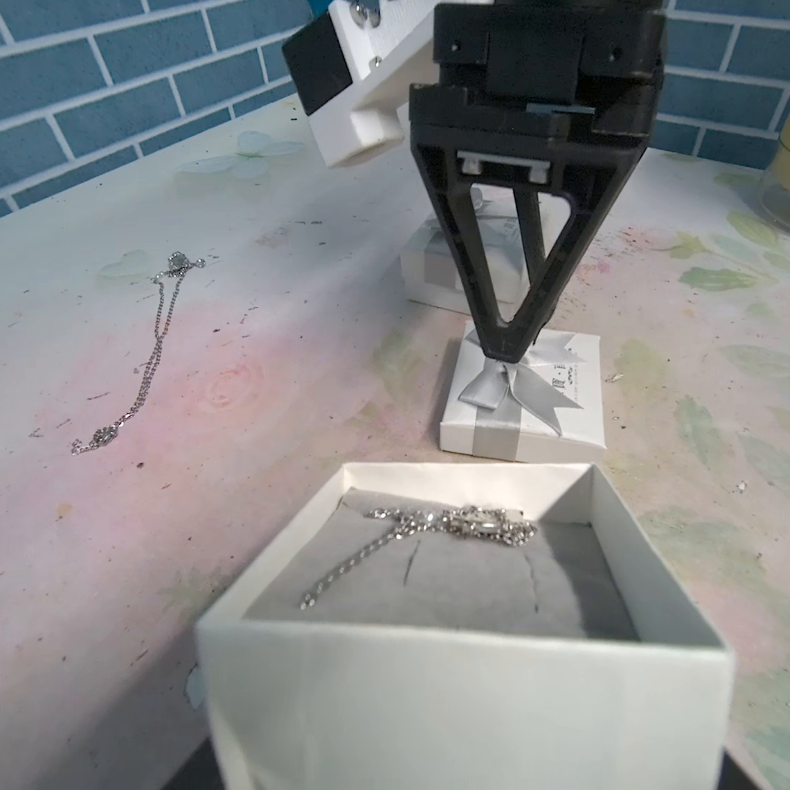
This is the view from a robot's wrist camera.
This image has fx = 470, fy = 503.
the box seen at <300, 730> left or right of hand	left
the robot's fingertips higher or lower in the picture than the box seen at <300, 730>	higher
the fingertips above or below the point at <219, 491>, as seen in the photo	below
